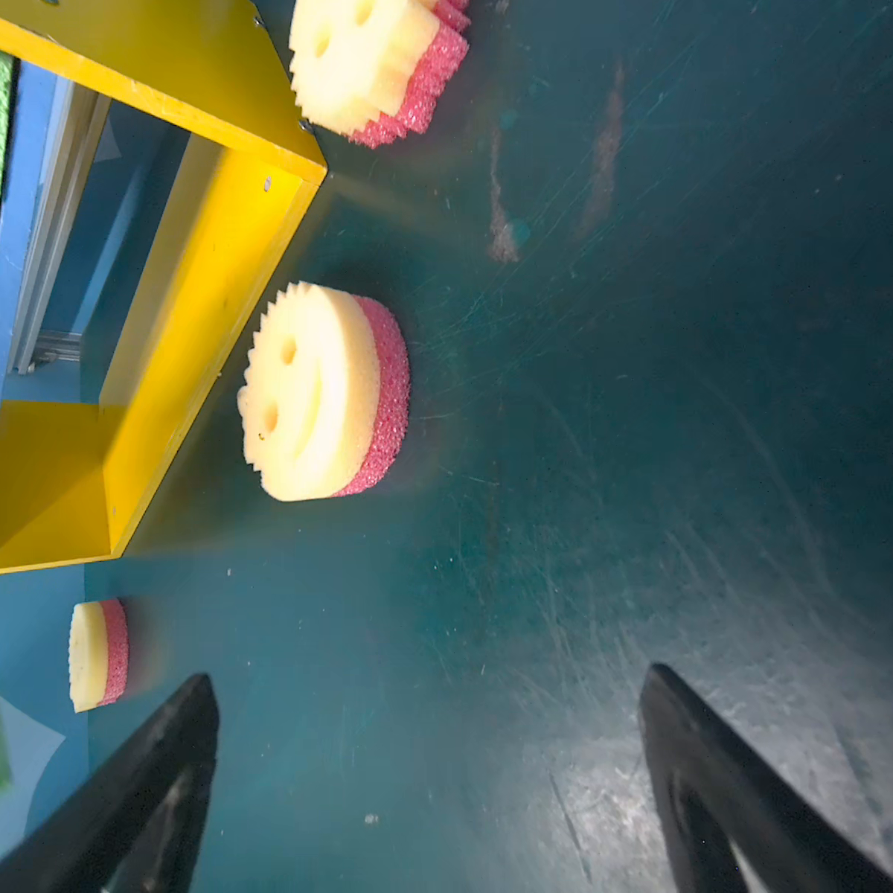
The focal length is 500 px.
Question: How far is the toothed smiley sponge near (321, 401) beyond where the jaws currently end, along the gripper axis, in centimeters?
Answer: 14.2 cm

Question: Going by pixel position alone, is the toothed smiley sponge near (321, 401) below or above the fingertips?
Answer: above

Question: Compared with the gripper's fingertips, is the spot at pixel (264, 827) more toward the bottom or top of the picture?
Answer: bottom

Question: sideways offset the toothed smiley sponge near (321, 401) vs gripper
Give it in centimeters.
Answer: left 4.1 cm

